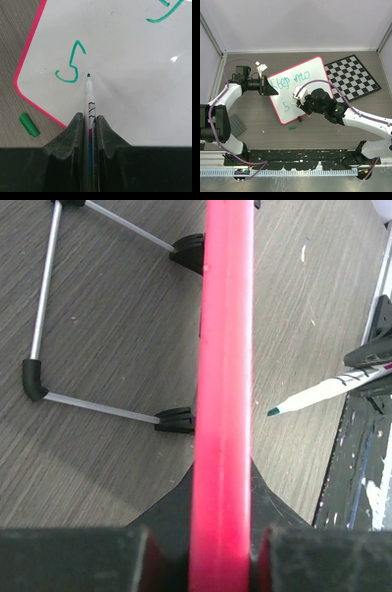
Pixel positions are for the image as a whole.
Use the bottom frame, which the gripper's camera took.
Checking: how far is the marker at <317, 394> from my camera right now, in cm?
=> 22.5 centimeters
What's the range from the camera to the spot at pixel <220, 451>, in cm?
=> 6.1 centimeters
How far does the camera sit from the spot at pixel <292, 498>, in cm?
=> 41.5 centimeters
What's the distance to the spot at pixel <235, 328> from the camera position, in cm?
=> 6.9 centimeters
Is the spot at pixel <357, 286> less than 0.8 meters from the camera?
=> yes
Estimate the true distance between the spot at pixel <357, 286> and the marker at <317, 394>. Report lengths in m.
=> 0.454 meters
